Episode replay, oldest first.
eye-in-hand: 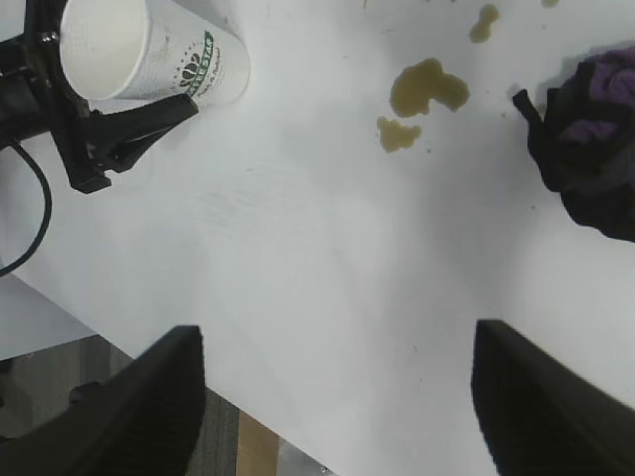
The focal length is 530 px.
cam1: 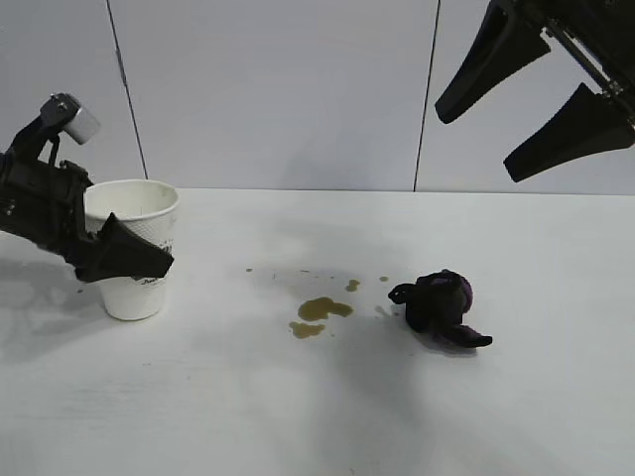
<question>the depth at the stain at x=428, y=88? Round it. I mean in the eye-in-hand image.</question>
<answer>About 33 cm.</answer>
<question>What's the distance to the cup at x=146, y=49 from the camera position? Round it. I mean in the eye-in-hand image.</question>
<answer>About 32 cm.</answer>
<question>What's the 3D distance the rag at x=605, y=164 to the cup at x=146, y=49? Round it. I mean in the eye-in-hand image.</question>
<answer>About 25 cm.</answer>
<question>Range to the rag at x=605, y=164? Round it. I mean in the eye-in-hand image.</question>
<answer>About 22 cm.</answer>
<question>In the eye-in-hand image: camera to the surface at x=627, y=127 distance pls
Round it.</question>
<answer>About 22 cm.</answer>
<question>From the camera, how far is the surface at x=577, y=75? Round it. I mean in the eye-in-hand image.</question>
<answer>About 25 cm.</answer>
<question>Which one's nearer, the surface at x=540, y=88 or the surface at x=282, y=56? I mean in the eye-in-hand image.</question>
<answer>The surface at x=540, y=88.</answer>
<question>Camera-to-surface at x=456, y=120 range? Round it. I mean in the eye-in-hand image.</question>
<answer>About 32 cm.</answer>
